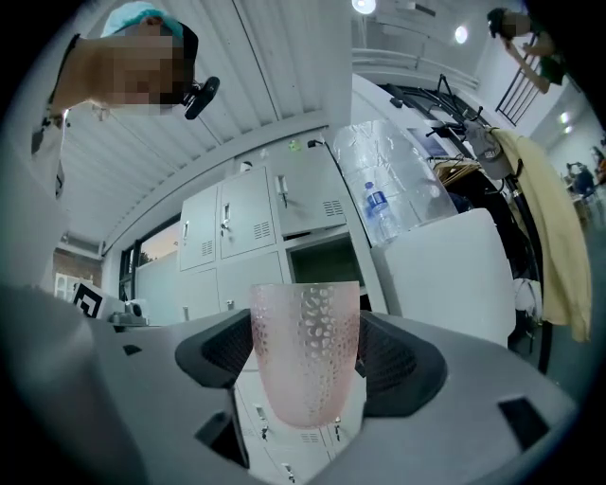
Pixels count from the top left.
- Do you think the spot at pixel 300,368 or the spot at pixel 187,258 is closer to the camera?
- The spot at pixel 300,368
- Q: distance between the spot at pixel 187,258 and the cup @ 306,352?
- Approx. 30.8 inches
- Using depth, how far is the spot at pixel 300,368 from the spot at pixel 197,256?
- Approx. 28.5 inches
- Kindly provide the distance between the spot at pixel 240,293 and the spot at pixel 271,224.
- Approx. 11.4 inches
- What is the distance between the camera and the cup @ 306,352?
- Approx. 2.6 inches
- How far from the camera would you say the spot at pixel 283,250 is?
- Approx. 20.4 inches
